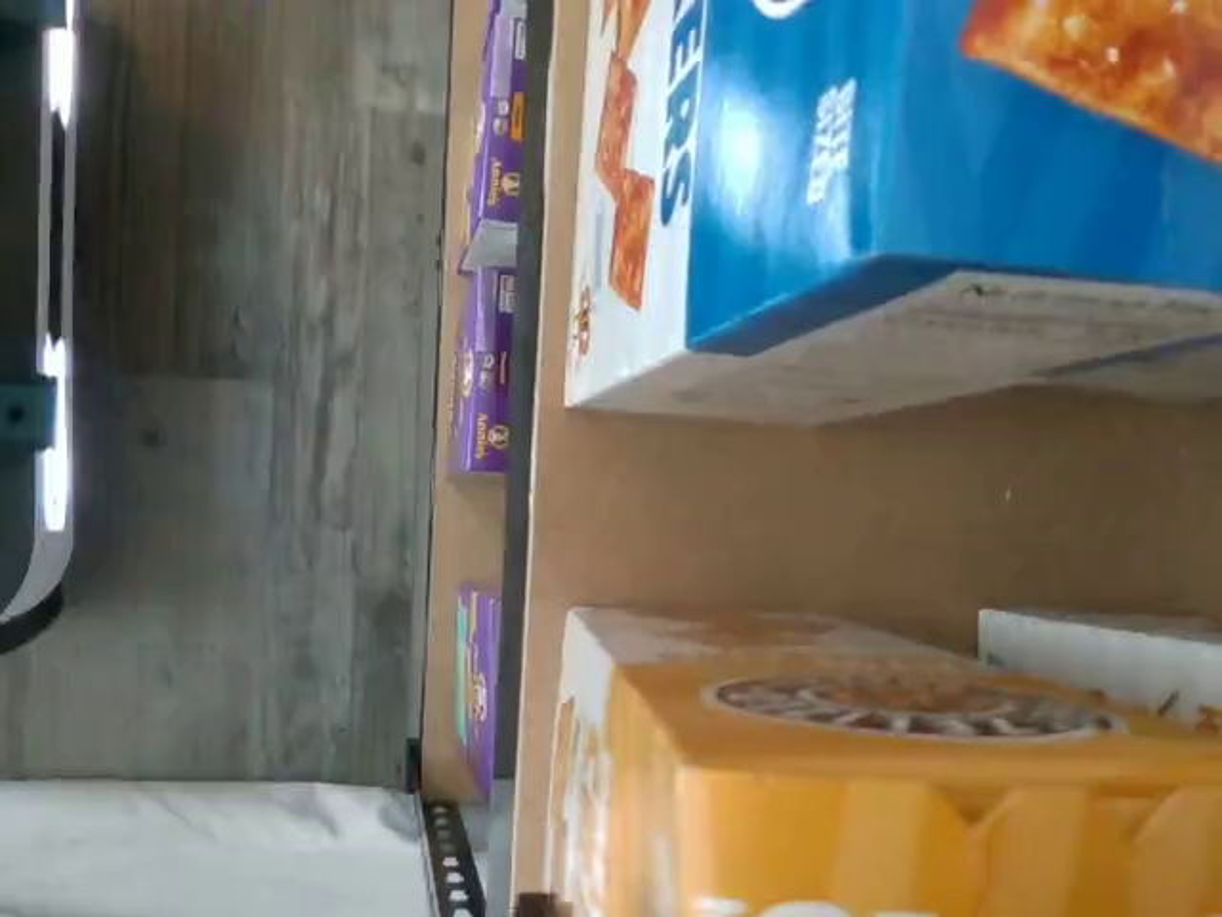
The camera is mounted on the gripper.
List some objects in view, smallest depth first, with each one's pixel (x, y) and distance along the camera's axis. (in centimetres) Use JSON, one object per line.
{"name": "blue cracker box", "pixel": [793, 211], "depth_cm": 14.8}
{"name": "white box", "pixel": [1171, 667], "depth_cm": 26.0}
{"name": "purple box", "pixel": [480, 442], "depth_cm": 77.8}
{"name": "purple box", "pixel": [495, 186], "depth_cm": 78.4}
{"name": "purple box", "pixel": [478, 618], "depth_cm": 83.1}
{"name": "white cloth", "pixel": [69, 849], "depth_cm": 92.6}

